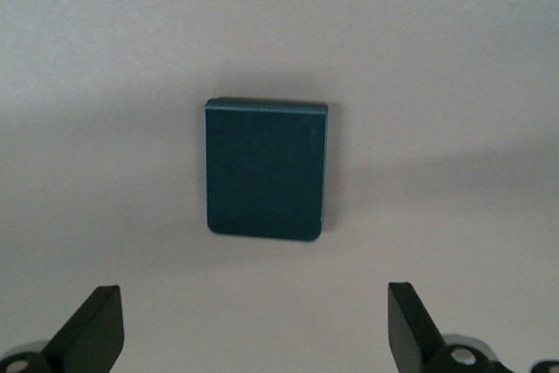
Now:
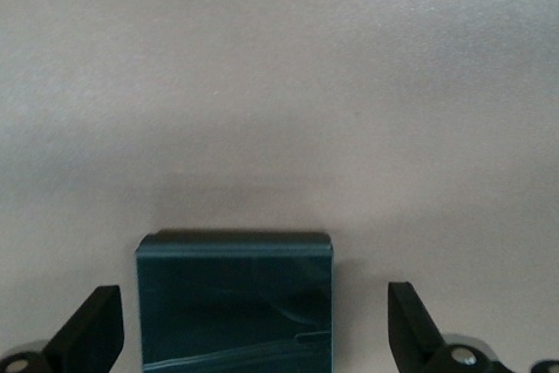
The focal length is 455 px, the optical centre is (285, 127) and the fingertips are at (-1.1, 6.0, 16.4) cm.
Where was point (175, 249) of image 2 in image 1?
[229, 105]
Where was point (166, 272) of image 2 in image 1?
[224, 119]
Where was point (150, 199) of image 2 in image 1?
[213, 76]
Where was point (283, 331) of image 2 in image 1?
[295, 170]
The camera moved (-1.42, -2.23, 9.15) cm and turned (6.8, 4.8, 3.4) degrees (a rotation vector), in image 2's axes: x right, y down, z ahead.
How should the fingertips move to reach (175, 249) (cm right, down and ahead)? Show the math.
In image 1: (229, 105)
Lens distortion: small
Corrected for the turn = (229, 105) rotated by (-6.8, -4.8, -3.4) degrees = (190, 164)
Shift in y = 164 - 249 = -85 px
Pixels from centre = 164 - 127 = 37 px
Depth = (focal length * move down - pixels from centre * move ahead) / shift = (455 * (-2.23) - 37 * 9.15) / (-85) = (-1014.65 - 338.55) / (-85) = -1353.2 / (-85) = 15.9 cm
Right of the camera = (x - centre x) * depth / focal length = (175 - 285) * 15.9 / 455 = -3.8 cm
Down from the camera = (y - centre y) * depth / focal length = (249 - 127) * 15.9 / 455 = 4.3 cm
From the fingertips = (right, down, depth) - fingertips = (-3.8, 4.3, 15.9) - (-1.1, 6.0, 16.4) = (-2.7, -1.7, -0.5) cm
Between the fingers? maybe
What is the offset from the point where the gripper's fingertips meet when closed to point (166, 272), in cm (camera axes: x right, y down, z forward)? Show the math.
In image 1: (224, 119)
Lens distortion: small
Corrected for the turn = (224, 119) rotated by (-6.8, -4.8, -3.4) degrees = (185, 178)
Shift in y = 178 - 272 = -94 px
Pixels from centre = 178 - 127 = 51 px
Depth = (focal length * move down - pixels from centre * move ahead) / shift = (455 * (-2.23) - 51 * 9.15) / (-94) = (-1014.65 - 466.65) / (-94) = -1481.3 / (-94) = 15.8 cm
Right of the camera = (x - centre x) * depth / focal length = (166 - 285) * 15.8 / 455 = -4.1 cm
Down from the camera = (y - centre y) * depth / focal length = (272 - 127) * 15.8 / 455 = 5.0 cm
From the fingertips = (right, down, depth) - fingertips = (-4.1, 5.0, 15.8) - (-1.1, 6.0, 16.4) = (-3.0, -1.0, -0.6) cm
Between the fingers? maybe
